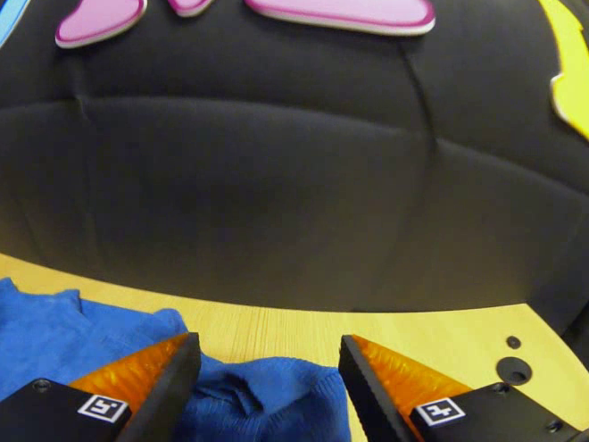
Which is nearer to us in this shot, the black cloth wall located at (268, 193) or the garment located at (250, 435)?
the garment
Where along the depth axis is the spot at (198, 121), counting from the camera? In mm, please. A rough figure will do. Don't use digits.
two hundred three millimetres
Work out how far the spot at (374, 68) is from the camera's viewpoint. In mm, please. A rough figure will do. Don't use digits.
one hundred eighty-two millimetres
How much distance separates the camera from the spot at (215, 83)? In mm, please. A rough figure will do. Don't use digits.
one hundred eighty-seven millimetres
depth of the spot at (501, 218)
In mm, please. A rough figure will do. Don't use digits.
two hundred forty-six millimetres
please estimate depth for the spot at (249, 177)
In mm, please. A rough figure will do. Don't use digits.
two hundred twenty-seven millimetres
